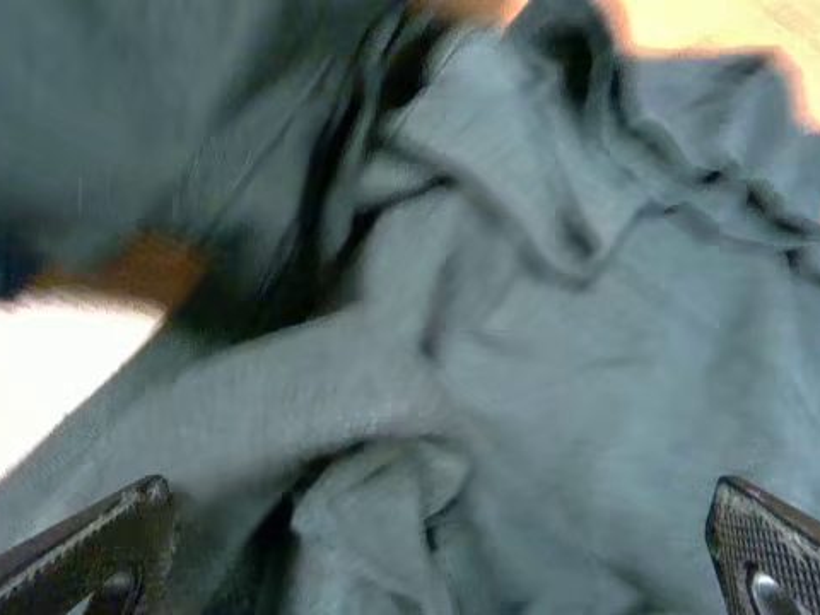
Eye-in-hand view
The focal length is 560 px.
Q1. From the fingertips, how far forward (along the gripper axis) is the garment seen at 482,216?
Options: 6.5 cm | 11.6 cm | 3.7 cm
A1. 11.6 cm

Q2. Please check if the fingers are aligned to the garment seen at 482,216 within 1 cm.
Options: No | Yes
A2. No

